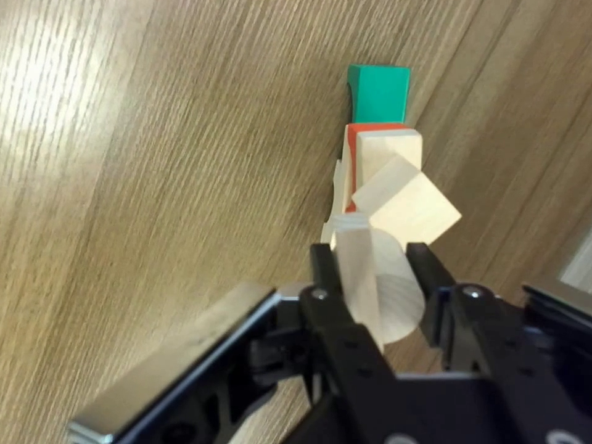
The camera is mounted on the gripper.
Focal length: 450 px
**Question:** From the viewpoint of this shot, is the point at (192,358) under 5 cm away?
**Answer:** no

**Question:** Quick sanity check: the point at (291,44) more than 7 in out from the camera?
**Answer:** yes

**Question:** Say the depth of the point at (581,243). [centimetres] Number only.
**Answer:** 35.4

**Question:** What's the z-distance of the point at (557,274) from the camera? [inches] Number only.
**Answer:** 14.3

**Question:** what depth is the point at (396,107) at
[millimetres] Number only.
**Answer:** 271

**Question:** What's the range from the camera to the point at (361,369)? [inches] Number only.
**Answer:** 3.5

